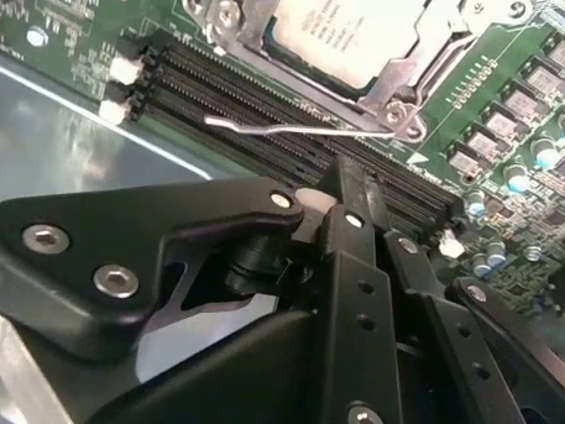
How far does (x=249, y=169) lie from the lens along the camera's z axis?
0.729 ft

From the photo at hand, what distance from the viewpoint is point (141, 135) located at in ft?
0.714

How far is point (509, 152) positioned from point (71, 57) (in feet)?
0.597

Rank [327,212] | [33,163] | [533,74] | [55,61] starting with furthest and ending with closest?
[55,61], [33,163], [533,74], [327,212]

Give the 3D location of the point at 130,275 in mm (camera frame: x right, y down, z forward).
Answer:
(-22, 9, 74)

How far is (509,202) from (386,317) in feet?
0.477

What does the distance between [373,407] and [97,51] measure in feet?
0.605

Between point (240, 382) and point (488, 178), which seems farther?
point (488, 178)

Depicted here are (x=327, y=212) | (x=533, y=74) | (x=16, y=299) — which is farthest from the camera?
(x=533, y=74)

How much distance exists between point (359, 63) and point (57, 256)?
0.130m

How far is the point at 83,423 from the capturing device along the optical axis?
0.063 meters

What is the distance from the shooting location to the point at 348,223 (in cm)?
11.7

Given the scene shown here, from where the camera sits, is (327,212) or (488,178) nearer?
(327,212)

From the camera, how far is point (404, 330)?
100 millimetres

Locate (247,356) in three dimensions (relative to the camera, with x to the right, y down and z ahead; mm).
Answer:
(-5, 22, 74)

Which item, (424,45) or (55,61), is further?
(55,61)

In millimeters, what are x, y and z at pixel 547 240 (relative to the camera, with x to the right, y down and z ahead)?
(120, 13, 214)

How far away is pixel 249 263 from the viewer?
0.354 feet

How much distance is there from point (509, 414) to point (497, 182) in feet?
0.471

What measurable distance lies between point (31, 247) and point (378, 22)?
0.430 ft

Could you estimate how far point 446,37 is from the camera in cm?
16.0

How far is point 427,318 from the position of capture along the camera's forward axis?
0.309 feet

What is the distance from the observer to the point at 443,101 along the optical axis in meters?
0.182
